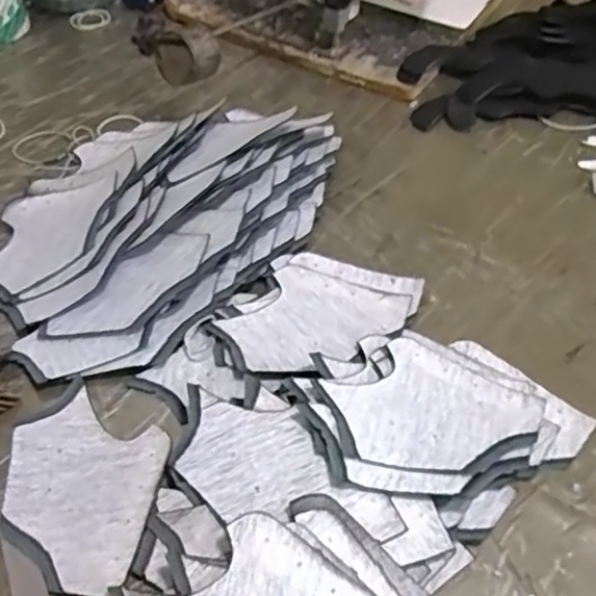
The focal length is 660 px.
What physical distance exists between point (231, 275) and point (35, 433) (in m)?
0.18

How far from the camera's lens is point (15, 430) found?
1.408 ft

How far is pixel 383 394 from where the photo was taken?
1.434 ft

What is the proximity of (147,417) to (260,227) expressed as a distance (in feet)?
0.58

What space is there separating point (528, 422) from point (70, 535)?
288mm

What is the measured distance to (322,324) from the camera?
0.49 metres

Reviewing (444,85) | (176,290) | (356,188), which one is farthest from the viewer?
(444,85)

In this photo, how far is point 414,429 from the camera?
0.42 m

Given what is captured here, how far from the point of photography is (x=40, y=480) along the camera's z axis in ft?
1.34

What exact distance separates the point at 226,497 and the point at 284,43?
54.8 centimetres

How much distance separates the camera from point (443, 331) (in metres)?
0.51

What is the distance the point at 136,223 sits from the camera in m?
0.51

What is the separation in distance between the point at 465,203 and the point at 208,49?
10.48 inches

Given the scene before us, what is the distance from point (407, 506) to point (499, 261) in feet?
0.79

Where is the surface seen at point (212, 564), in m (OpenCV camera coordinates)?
(-0.046, 0.143, 0.362)

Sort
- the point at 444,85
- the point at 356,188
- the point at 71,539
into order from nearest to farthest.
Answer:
the point at 71,539 → the point at 356,188 → the point at 444,85

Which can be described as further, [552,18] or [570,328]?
[552,18]

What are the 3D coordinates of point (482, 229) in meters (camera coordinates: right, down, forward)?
(0.155, -0.059, 0.574)

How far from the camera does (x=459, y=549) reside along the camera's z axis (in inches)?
15.34

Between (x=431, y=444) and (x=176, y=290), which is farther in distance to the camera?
(x=176, y=290)

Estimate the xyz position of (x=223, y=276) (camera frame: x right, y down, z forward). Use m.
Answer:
(-0.058, -0.017, 0.506)

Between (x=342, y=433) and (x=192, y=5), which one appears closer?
(x=342, y=433)

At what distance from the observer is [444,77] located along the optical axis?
0.70 metres
